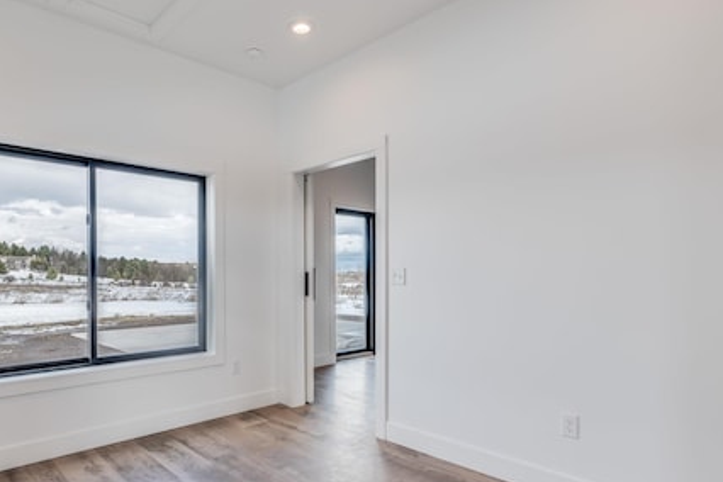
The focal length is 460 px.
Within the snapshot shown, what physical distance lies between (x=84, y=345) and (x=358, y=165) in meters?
4.35

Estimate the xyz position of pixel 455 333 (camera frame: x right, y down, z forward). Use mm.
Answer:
(579, 604, 3024)

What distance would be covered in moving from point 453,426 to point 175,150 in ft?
9.50

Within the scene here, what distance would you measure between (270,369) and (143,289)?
138 centimetres

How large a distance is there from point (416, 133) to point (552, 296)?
4.56ft

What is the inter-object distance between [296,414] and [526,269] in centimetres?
227

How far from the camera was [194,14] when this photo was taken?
10.2 ft

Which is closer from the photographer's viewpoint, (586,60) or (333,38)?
(586,60)

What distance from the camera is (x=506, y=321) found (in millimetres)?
2825

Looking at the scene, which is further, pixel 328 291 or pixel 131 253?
pixel 328 291

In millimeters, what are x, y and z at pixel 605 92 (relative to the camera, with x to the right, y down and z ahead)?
(1192, -730, 2587)

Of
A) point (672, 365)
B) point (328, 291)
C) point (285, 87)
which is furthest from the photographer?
point (328, 291)

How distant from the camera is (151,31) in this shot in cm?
328

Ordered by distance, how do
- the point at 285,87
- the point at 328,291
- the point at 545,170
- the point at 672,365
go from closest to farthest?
the point at 672,365
the point at 545,170
the point at 285,87
the point at 328,291

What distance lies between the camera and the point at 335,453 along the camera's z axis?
303cm

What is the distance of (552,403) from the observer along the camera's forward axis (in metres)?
2.63

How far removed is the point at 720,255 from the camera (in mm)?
2225

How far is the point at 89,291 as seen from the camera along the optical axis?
311 cm

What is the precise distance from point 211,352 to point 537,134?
2863mm

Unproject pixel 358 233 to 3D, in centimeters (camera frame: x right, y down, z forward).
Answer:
(-9, -9, 689)

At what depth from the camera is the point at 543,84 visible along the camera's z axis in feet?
9.16

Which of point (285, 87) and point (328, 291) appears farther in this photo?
point (328, 291)

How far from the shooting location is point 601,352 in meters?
2.50
